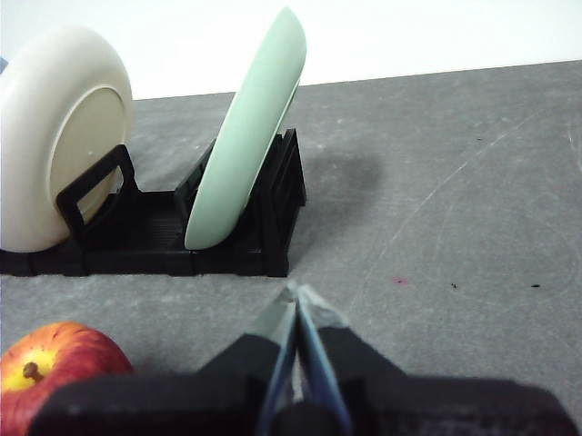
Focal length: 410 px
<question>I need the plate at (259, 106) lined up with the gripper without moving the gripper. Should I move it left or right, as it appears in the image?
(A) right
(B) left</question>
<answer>(A)</answer>
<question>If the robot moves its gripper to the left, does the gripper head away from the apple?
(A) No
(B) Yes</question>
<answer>(A)</answer>
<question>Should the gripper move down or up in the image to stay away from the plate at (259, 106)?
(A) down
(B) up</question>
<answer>(A)</answer>
